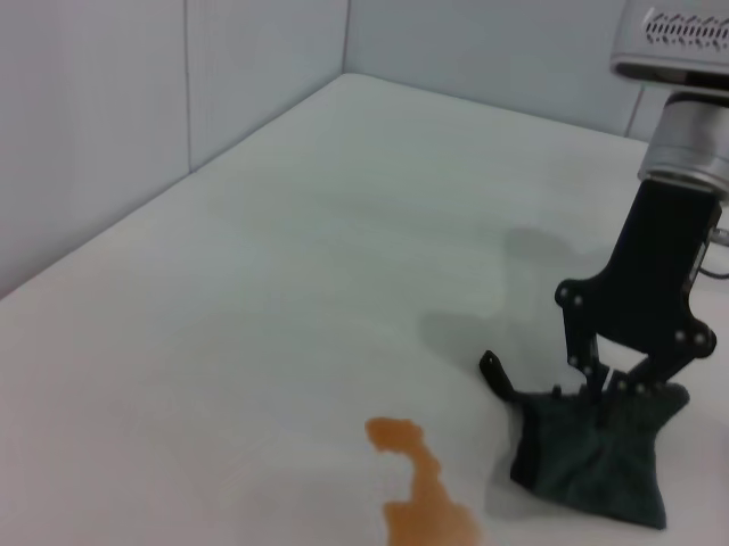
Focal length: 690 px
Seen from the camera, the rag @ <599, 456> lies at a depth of 427 millimetres.
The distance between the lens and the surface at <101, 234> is 581 millimetres.
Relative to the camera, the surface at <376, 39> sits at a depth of 951 millimetres.
